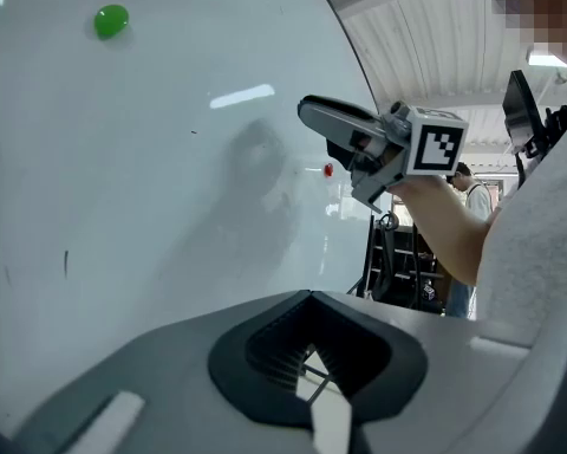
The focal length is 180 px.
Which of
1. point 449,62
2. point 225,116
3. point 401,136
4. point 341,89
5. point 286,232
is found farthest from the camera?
point 449,62

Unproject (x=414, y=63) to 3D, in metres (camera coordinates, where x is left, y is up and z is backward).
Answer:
(-1.449, 1.849, -1.191)

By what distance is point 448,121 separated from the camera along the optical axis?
0.358ft

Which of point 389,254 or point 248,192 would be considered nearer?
point 248,192

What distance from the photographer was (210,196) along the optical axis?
0.184 meters

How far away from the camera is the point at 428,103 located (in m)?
1.636

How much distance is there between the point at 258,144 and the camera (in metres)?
0.221

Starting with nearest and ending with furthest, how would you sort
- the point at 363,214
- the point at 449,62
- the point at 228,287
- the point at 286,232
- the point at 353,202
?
1. the point at 228,287
2. the point at 286,232
3. the point at 353,202
4. the point at 363,214
5. the point at 449,62

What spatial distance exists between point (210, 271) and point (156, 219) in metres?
0.083

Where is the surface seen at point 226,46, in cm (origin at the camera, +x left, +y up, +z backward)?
(7.5, 20.5, -14.4)

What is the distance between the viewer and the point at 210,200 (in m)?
0.185

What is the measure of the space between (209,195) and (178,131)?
70mm

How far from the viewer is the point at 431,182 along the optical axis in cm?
18.5

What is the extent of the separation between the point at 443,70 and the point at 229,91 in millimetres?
2667

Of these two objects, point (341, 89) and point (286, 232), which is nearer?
point (286, 232)

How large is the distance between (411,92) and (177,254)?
9.957 ft

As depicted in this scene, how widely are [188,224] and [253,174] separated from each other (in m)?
0.102

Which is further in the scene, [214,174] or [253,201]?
[253,201]

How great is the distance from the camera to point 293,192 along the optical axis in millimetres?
300

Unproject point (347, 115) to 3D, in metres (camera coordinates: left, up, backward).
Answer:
(-0.072, 0.127, -0.170)

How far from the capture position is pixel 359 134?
0.544 ft

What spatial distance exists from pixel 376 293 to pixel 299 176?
4.535 feet

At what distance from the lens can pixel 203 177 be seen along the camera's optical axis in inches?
6.84
